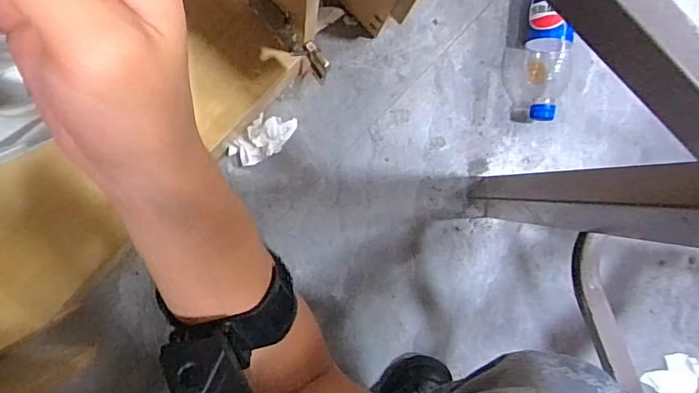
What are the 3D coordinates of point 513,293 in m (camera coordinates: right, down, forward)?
(0.217, 0.128, 0.681)

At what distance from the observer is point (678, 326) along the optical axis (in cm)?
70.0

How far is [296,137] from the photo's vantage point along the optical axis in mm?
654

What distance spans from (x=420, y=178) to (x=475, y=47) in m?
0.184

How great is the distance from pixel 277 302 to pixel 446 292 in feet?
1.370

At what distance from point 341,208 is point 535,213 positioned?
24.5 centimetres

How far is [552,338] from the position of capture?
2.232 ft

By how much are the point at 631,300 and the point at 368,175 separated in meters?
0.398

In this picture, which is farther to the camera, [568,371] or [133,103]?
[568,371]

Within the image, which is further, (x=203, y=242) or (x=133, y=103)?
(x=203, y=242)

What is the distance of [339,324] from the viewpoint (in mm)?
662

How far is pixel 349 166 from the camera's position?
0.659 meters

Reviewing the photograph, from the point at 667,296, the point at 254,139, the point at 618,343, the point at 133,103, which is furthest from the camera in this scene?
the point at 667,296

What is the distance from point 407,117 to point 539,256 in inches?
10.09

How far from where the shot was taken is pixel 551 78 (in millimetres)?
649

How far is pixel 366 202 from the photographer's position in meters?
0.660

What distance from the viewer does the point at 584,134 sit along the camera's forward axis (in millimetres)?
689

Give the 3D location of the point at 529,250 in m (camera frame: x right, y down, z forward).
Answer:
(0.240, 0.072, 0.688)

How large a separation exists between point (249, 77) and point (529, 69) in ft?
1.184

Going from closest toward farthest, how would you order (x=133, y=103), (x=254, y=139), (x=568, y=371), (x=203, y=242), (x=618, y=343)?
(x=133, y=103), (x=203, y=242), (x=568, y=371), (x=618, y=343), (x=254, y=139)

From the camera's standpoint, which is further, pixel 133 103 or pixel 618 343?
pixel 618 343

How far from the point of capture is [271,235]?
0.648 meters

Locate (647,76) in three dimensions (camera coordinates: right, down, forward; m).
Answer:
(0.146, -0.059, 0.253)
